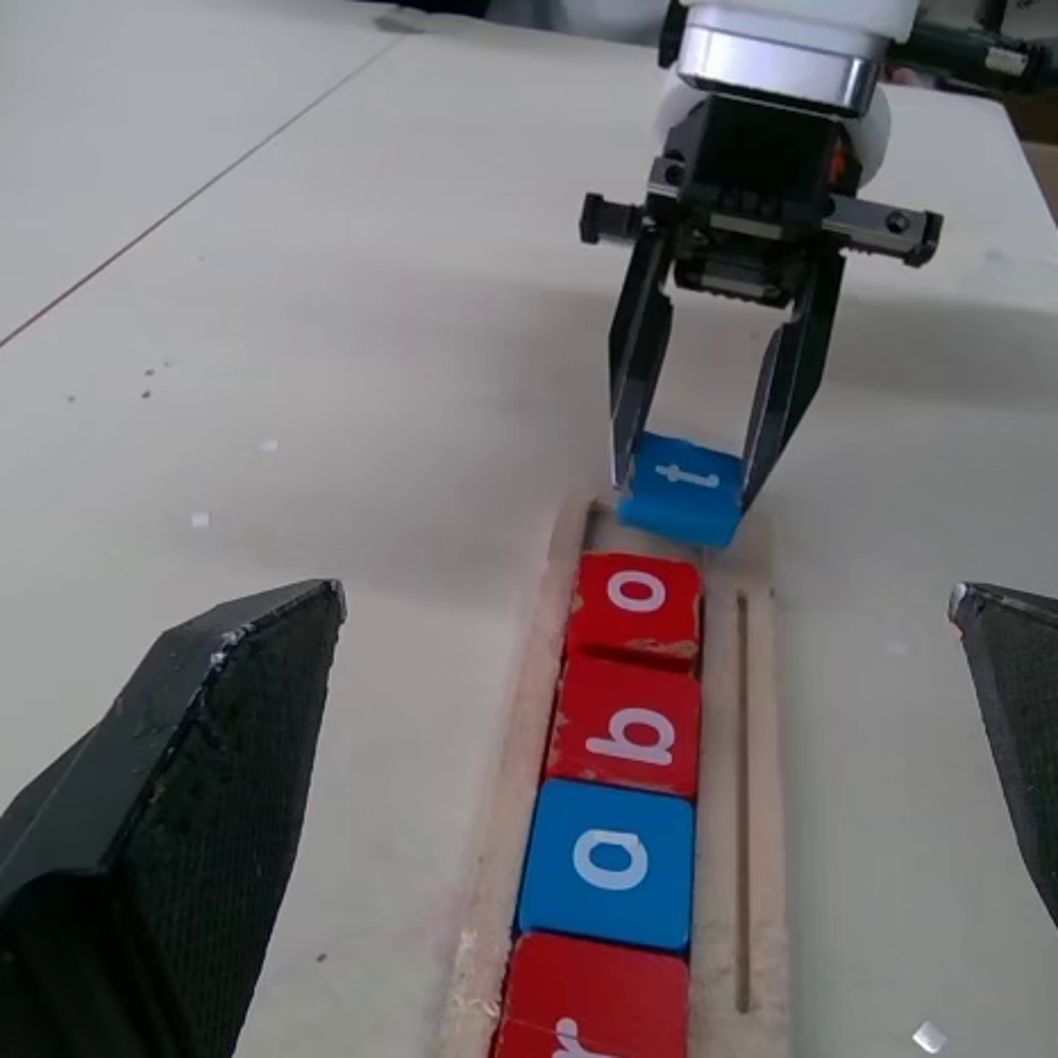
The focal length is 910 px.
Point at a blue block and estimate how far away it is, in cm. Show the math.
Location: (609, 852)
Edge pixels: (527, 854), (692, 875)
Apparent span = sqrt((692 - 527)^2 + (875 - 854)^2) = 166 px
True span: about 3.1 cm
Distance = focal length * true span / apparent span = 910 * 3.1 / 166 = 17.0 cm
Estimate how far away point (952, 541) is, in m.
0.262
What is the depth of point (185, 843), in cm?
6.5
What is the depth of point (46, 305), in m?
0.302
